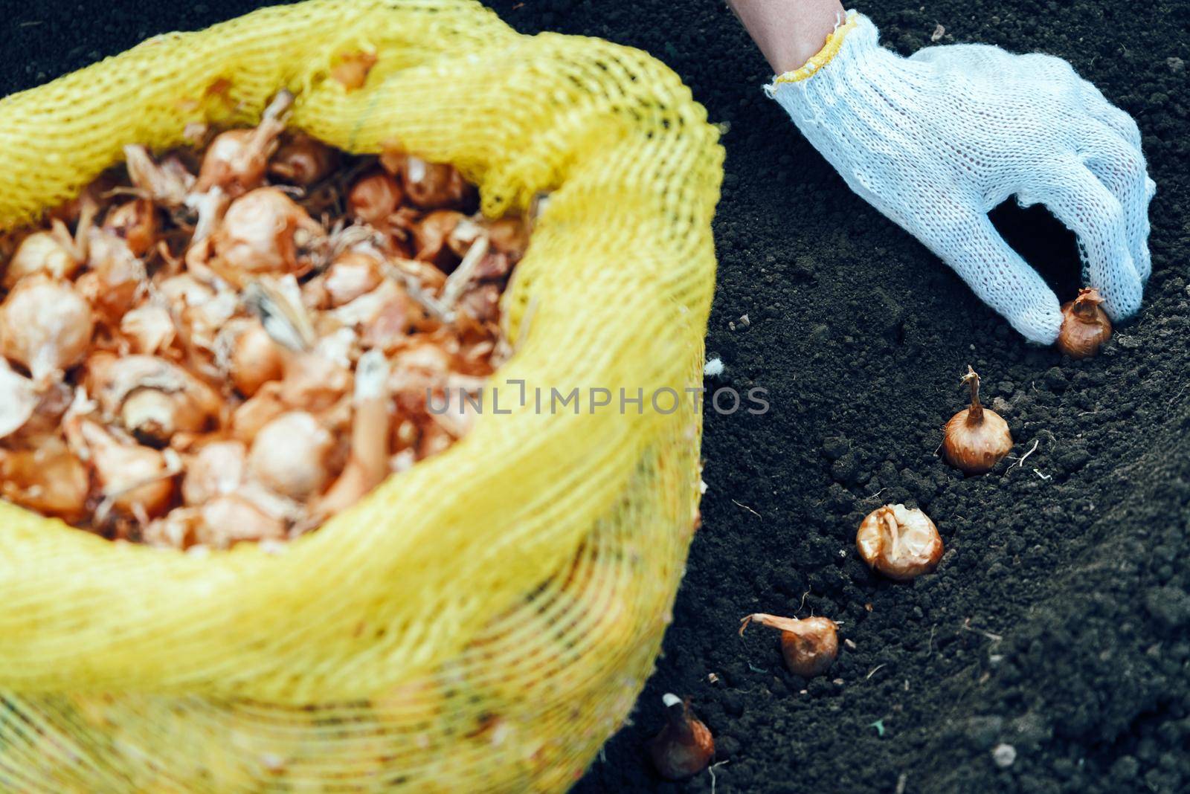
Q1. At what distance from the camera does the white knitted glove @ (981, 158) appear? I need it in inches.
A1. Roughly 29 in.

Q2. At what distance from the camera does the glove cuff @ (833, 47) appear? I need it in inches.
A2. Roughly 29 in.

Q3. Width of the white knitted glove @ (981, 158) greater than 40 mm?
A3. Yes.

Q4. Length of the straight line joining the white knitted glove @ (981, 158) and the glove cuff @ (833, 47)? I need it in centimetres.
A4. Roughly 9 cm.

